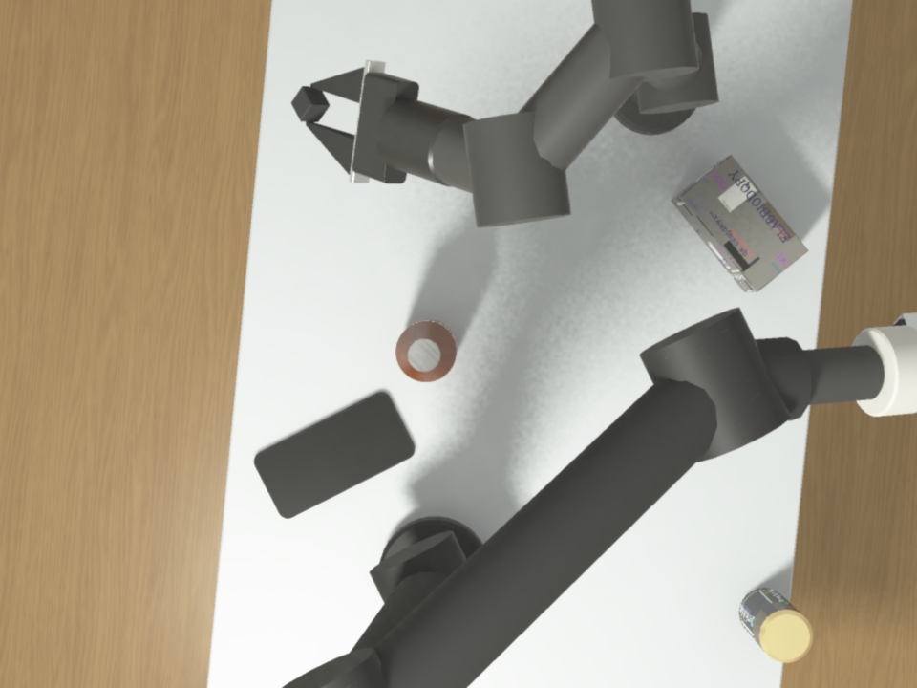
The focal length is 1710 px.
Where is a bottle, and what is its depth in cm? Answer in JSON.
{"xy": [426, 351], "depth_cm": 158.3}
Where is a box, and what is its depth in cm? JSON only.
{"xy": [739, 225], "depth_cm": 172.8}
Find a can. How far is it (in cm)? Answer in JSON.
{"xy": [776, 625], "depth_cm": 168.8}
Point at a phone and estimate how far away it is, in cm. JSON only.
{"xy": [334, 455], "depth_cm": 180.9}
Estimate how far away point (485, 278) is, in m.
1.812
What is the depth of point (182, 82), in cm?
249.6
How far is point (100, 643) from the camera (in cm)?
252.1
